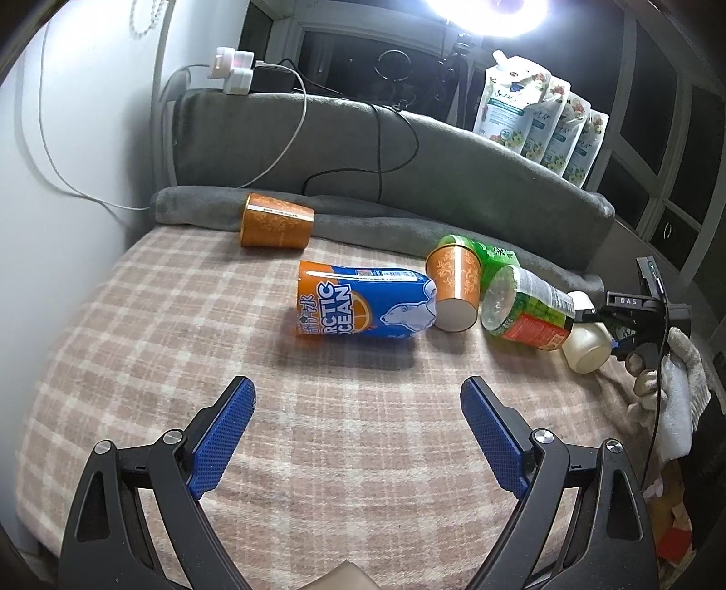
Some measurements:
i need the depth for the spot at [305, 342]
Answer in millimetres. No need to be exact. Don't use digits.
Two hundred forty-five millimetres.
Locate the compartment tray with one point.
Not in frame.
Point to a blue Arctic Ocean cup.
[363, 307]
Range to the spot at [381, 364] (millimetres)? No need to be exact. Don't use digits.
Two hundred forty-five millimetres.
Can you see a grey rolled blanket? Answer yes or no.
Yes.
